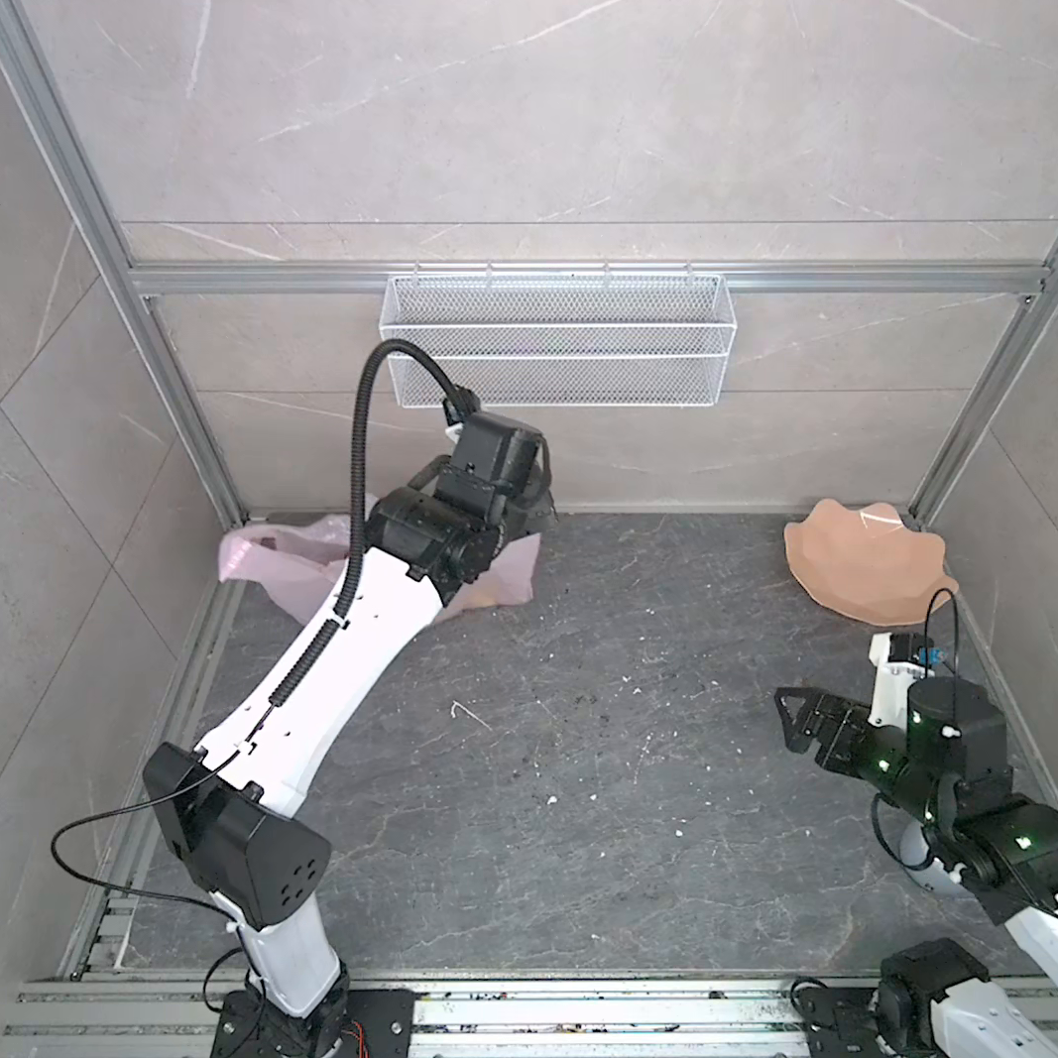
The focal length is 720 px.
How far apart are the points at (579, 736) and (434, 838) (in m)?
0.226
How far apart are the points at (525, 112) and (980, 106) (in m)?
0.502
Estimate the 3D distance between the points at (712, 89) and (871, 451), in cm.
61.4
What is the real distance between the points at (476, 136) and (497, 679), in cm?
67.5
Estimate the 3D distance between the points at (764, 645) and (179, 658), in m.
0.882
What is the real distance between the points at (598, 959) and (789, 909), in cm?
22.9
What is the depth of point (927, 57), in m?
0.763
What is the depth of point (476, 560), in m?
0.545
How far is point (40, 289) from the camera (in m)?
0.813
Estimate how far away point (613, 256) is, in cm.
92.6
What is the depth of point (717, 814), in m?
0.904
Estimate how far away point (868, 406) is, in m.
1.104
